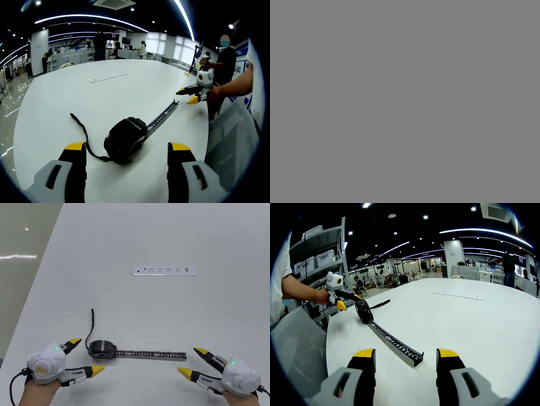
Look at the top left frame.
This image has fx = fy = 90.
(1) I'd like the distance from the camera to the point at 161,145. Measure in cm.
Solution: It's 19.7 cm away.
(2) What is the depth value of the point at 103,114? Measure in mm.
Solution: Estimated at 260 mm.
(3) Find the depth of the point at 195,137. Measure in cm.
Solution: The point at 195,137 sits about 21.9 cm away.
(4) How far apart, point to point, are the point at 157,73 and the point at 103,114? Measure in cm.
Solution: The distance is about 68.1 cm.
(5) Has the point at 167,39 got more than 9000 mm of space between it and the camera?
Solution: No
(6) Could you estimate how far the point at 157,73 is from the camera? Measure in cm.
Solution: 77.2 cm or so.
